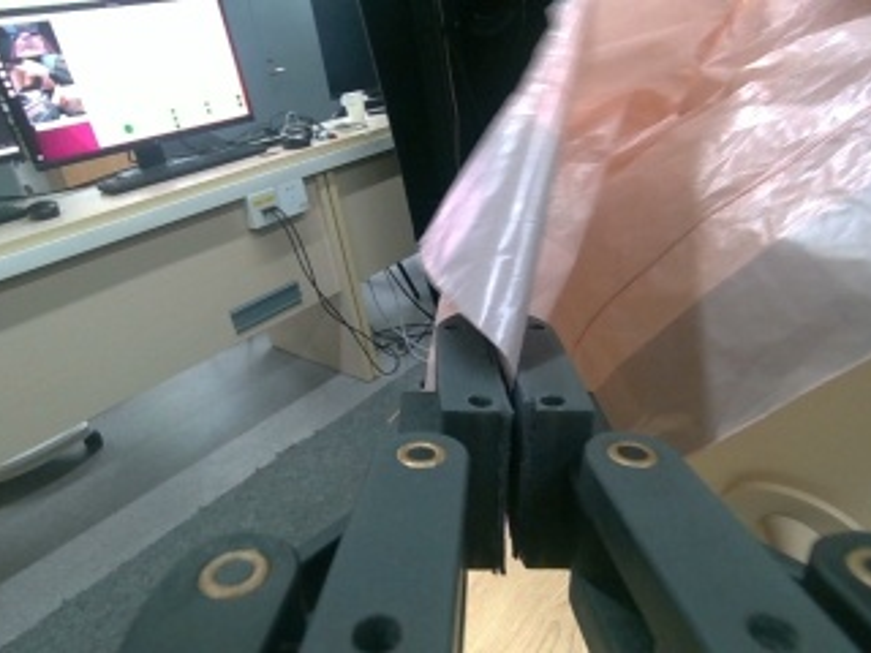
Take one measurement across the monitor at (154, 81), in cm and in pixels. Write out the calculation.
Physical size: about 61.4 cm
Opposite edges: (0, 91), (244, 76)
Apparent size = sqrt((244 - 0)^2 + (91 - 76)^2) = 244 px
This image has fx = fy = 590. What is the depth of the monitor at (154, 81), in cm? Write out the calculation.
Depth = focal length * physical size / apparent size = 590 * 61.4 / 244 = 148.5 cm
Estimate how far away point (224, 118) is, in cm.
172.3
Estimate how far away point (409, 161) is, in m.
1.484
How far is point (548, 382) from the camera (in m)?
0.085
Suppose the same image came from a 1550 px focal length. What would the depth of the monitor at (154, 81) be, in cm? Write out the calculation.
Depth = focal length * physical size / apparent size = 1550 * 61.4 / 244 = 390.0 cm
